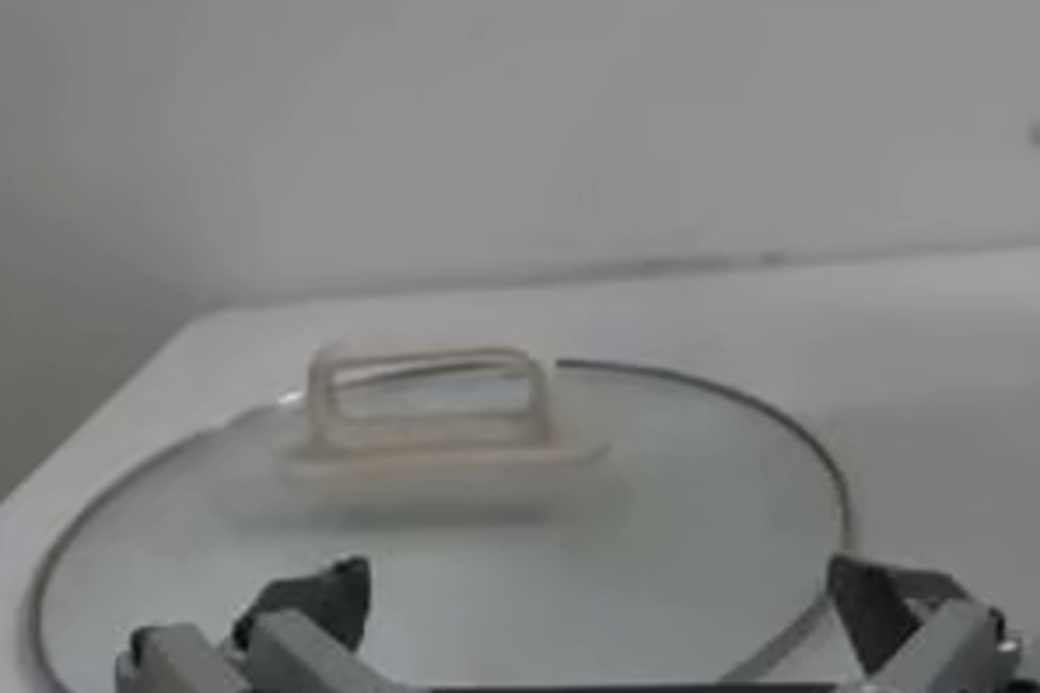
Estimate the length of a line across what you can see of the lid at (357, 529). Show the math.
Actual span ≈ 29.3 cm
Opposite edges: (51, 553), (844, 493)
Span in the image = √((844 − 51)² + (553 − 493)²) = 795 px
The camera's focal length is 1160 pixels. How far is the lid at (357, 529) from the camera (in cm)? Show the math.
Distance from the camera = focal length × actual span ÷ span in the image = 1160 × 29.3 ÷ 795 = 42.8 cm
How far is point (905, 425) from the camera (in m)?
0.462
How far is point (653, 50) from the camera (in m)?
0.656
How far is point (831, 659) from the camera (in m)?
0.320
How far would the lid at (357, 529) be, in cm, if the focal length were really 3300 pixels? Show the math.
Distance from the camera = focal length × actual span ÷ span in the image = 3300 × 29.3 ÷ 795 = 121.6 cm
